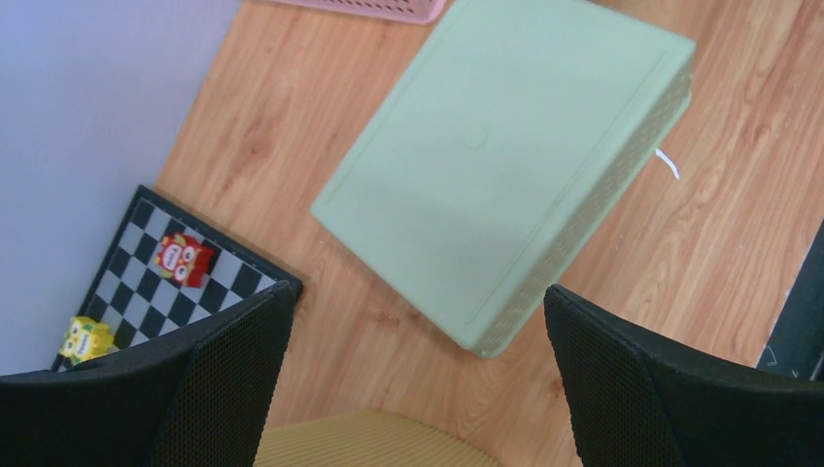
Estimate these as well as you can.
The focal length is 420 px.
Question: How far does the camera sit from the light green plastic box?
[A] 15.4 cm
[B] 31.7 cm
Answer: [B]

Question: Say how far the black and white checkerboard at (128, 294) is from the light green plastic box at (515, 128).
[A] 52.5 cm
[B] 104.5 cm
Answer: [A]

